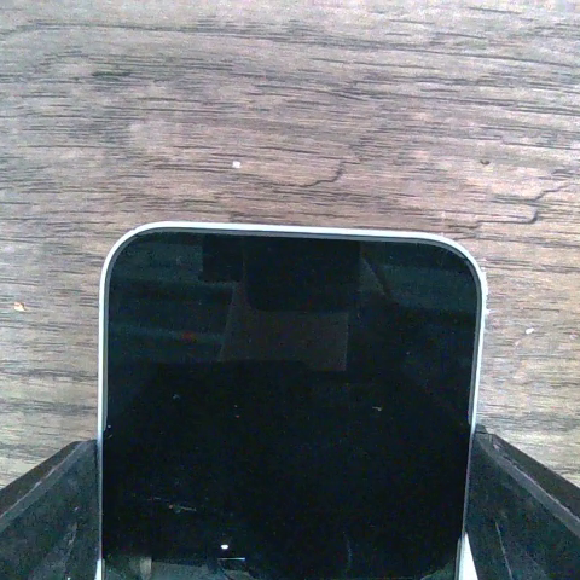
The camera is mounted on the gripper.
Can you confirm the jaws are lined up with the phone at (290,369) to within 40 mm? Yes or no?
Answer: Yes.
